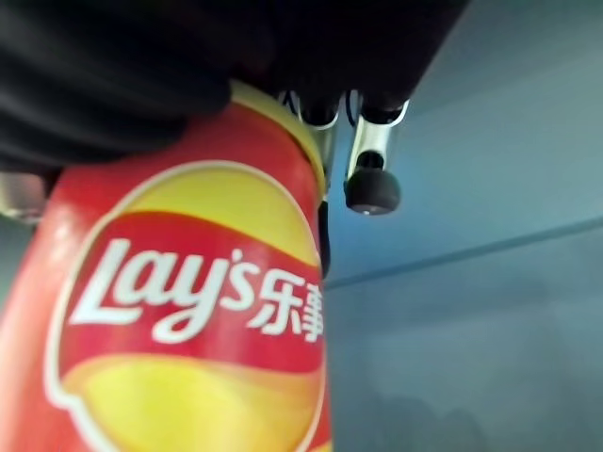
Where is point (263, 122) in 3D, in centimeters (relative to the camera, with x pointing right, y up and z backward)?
(-0.6, 2.8, -7.1)

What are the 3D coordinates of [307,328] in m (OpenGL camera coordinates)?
(0.004, -0.018, -0.062)

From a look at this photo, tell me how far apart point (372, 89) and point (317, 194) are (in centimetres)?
3.3

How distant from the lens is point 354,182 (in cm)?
11.8

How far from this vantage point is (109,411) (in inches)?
1.64

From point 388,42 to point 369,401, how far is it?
0.713 ft

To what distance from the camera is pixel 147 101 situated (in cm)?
5.1

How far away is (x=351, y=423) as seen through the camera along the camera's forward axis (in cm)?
21.2

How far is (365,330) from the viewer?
8.78 inches

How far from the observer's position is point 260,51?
5.9 centimetres

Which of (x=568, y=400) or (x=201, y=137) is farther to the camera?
(x=568, y=400)

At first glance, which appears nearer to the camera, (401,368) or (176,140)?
(176,140)

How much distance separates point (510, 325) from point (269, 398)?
19.7cm

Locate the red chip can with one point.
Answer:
[188,311]

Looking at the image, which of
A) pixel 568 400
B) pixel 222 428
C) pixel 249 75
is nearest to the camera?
pixel 222 428

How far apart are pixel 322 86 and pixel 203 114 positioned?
38 mm

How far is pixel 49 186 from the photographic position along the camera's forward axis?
0.242 ft

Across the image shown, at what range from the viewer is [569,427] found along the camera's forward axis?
16.3 cm
